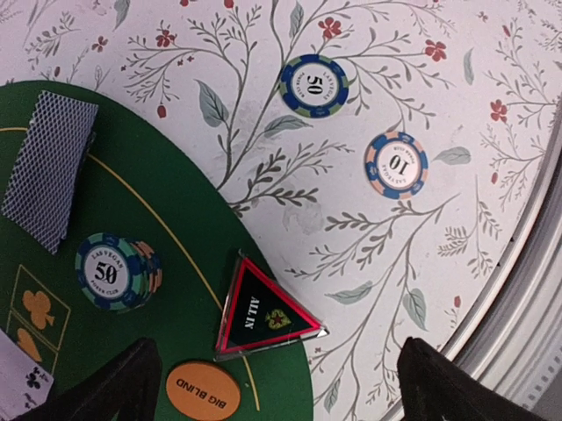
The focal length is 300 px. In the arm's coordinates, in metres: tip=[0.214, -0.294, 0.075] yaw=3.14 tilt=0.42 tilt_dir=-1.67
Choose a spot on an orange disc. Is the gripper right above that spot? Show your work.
Orange disc: at (204, 392)
Going straight down, the gripper lands at: (274, 298)
Error right in the picture ≈ -0.045 m
Error up in the picture ≈ -0.067 m
Picture right, in the arm's axes = (cos(yaw), sin(yaw)) = (cos(3.14), sin(3.14)) = (-1.000, 0.002)
Picture up, in the arm's axes = (-sin(yaw), cos(yaw)) = (-0.002, -1.000)
Move = error right × picture right + error up × picture up = -0.045 × (-1.000, 0.002) + (-0.067) × (-0.002, -1.000) = (0.045, 0.067) m
Goal = tip + move = (0.214, -0.294) + (0.045, 0.067) = (0.259, -0.227) m
Length of the move = √(0.045² + 0.067²) = 0.081 m
Lined up (within 0.02 m)? 0.081 ≥ 0.02, so no
